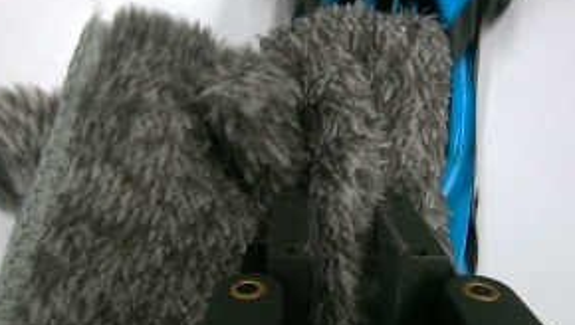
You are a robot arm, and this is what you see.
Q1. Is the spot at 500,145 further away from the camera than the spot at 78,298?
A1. Yes

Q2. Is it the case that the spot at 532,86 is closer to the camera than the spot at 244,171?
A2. No

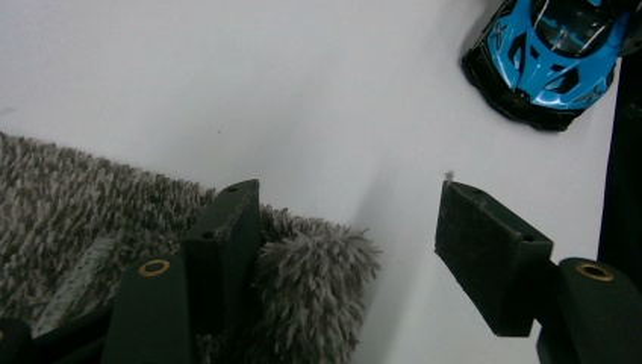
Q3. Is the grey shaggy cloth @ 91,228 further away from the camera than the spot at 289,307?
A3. Yes

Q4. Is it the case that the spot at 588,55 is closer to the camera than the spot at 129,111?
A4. No

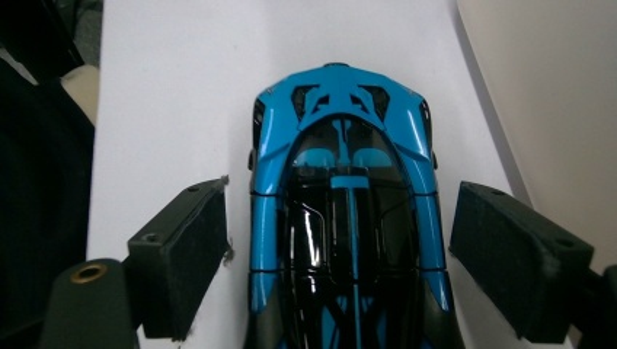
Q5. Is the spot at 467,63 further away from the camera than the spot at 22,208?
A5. No

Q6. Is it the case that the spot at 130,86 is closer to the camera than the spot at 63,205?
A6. Yes

